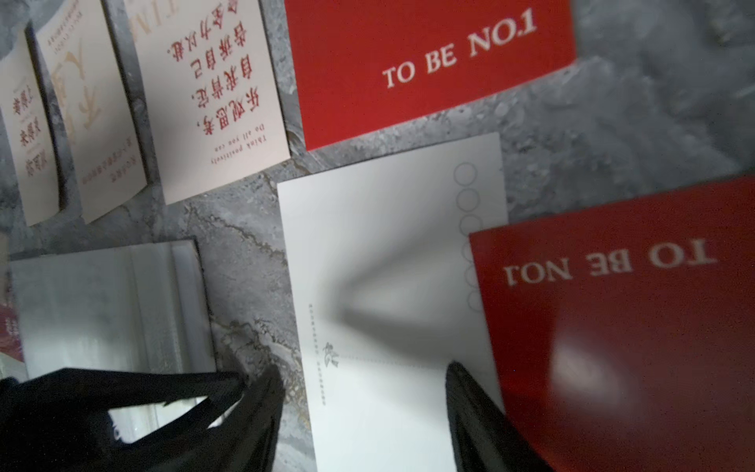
<question>how far sideways is the cream card located at x=74, y=36 from the tool tip
A rough figure will do.</question>
<answer>left: 21 cm</answer>
<question>Robot, is the white page located at x=381, y=218 under 8.6 cm from your finger tips? Answer yes or no.</question>
<answer>yes</answer>
<question>Report the cream card located at x=74, y=36's offset above or below the gripper's aim line in the tool frame. A rough figure will do.</question>
<answer>up: 12 cm</answer>
